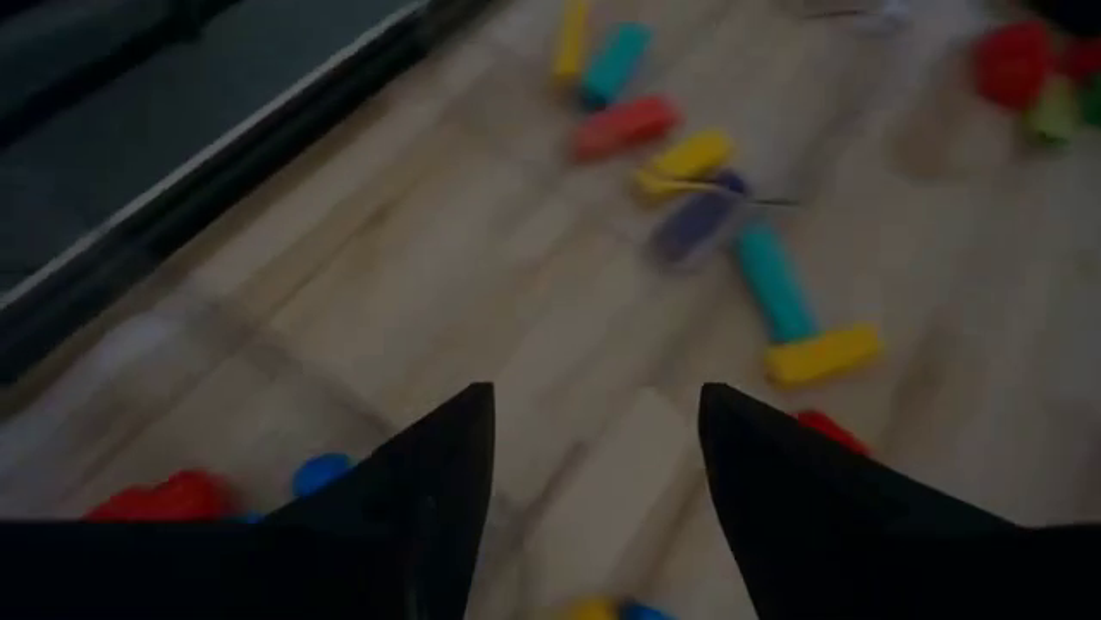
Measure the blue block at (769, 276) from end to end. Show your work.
Actual span ≈ 7.8 cm
Endpoints: (747, 226), (798, 340)
Span in pixels = √((798 - 747)² + (340 - 226)²) = 125 px
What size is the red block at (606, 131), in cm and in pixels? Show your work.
Actual span ≈ 7.3 cm
Endpoints: (571, 144), (672, 109)
Span in pixels = √((672 - 571)² + (144 - 109)²) = 107 px
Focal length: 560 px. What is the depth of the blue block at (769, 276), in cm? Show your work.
Distance = focal length × actual span / span in pixels = 560 × 7.8 / 125 = 34.9 cm
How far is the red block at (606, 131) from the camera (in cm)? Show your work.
Distance = focal length × actual span / span in pixels = 560 × 7.3 / 107 = 38.2 cm
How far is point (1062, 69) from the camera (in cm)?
48.4
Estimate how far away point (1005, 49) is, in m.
0.452
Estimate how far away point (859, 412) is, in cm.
34.1
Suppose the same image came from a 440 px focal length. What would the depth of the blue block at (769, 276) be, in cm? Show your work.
Distance = focal length × actual span / span in pixels = 440 × 7.8 / 125 = 27.5 cm
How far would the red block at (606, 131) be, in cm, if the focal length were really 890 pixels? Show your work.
Distance = focal length × actual span / span in pixels = 890 × 7.3 / 107 = 60.7 cm
